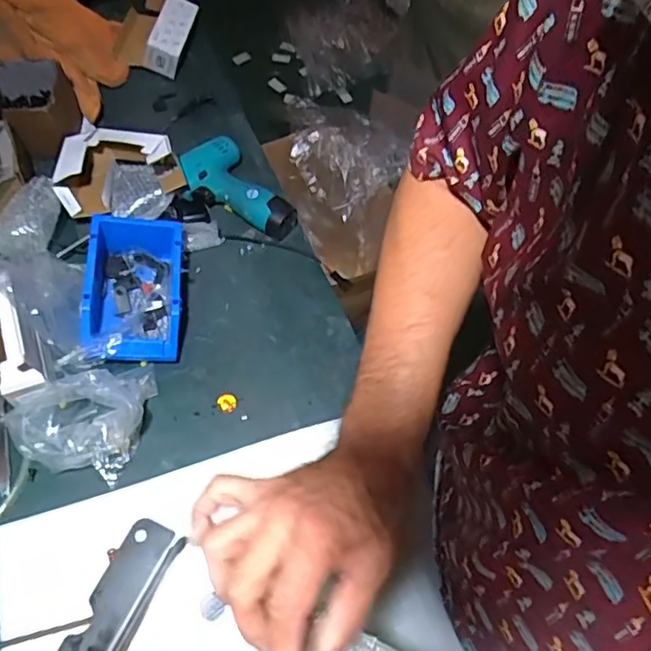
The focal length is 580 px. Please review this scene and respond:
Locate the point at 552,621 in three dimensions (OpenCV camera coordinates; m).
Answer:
(0.120, 0.156, 0.306)

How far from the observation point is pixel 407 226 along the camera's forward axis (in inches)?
16.42

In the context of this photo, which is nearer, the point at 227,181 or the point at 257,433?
the point at 257,433

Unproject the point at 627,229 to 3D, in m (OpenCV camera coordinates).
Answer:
(0.109, -0.034, 0.208)

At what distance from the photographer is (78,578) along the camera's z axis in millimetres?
627

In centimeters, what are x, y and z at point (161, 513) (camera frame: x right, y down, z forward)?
(-18.6, 21.3, 65.8)

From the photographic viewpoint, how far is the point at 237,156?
35.39 inches

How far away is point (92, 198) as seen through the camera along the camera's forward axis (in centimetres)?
86.7

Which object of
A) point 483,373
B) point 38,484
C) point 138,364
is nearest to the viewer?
point 483,373

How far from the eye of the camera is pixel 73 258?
0.816m

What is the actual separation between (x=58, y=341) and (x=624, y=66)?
640 mm

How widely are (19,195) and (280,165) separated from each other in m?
0.812

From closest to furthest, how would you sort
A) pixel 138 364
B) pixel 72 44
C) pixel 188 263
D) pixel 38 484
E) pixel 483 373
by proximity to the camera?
pixel 483 373 < pixel 38 484 < pixel 138 364 < pixel 188 263 < pixel 72 44

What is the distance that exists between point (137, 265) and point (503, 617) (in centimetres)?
63.8

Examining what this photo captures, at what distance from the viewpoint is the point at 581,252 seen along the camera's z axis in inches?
9.33

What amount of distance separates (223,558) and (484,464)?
0.162 m

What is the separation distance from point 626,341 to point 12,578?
0.664 meters

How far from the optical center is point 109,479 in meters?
0.678

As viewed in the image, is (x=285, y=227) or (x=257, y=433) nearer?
(x=257, y=433)

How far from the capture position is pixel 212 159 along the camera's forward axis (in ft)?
2.864

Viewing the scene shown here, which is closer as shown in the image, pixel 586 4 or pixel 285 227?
pixel 586 4

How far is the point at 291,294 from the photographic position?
0.835 meters

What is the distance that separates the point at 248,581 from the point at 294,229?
597 mm
